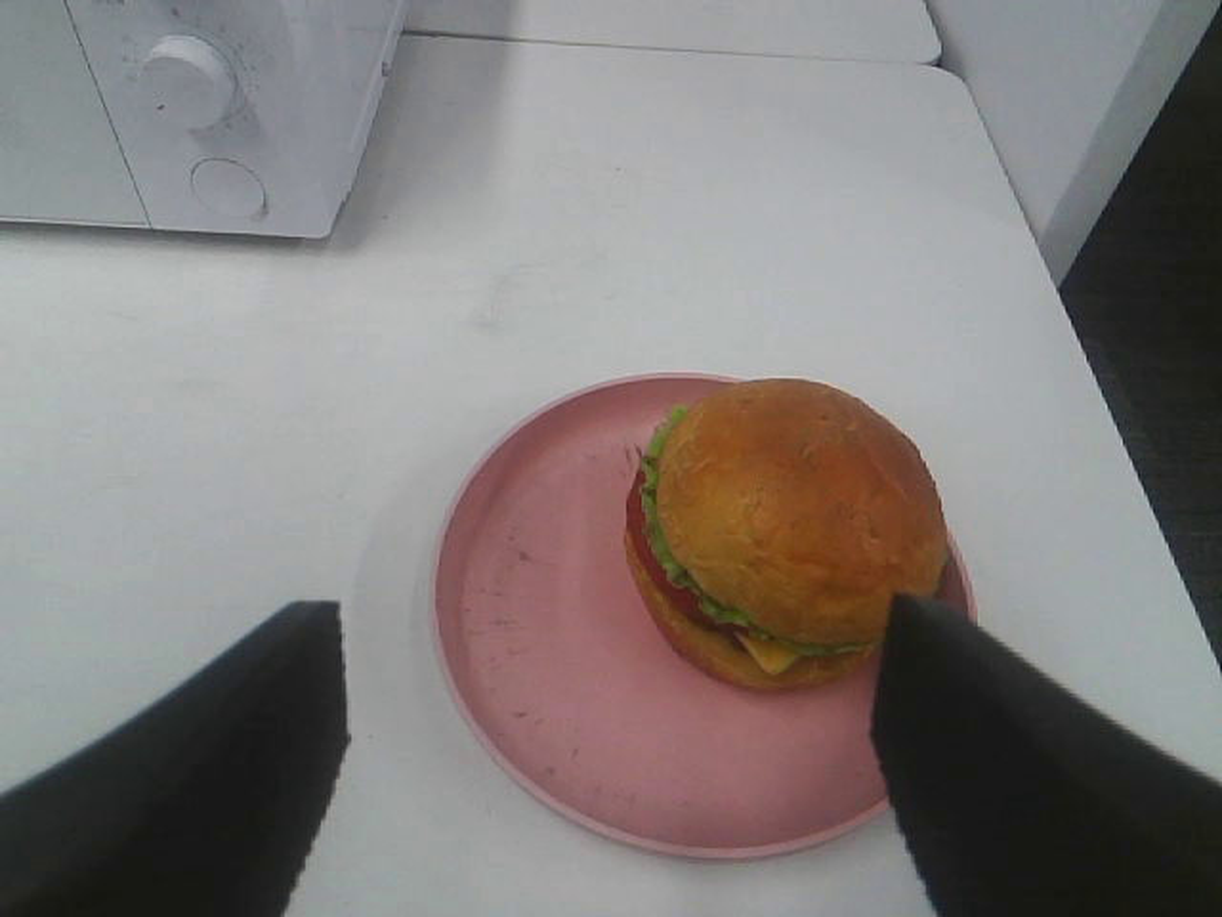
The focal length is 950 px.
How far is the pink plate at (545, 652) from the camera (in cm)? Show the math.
Actual span ~ 19.2 cm
Edges: (525, 425), (755, 852)
Span in pixels = sqrt((755 - 525)**2 + (852 - 425)**2) = 485 px
Distance from the camera = focal length * actual span / span in pixels = 950 * 19.2 / 485 = 37.6 cm
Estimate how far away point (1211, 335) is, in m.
1.532
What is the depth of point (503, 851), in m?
0.333
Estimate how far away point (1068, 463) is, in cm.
46.2
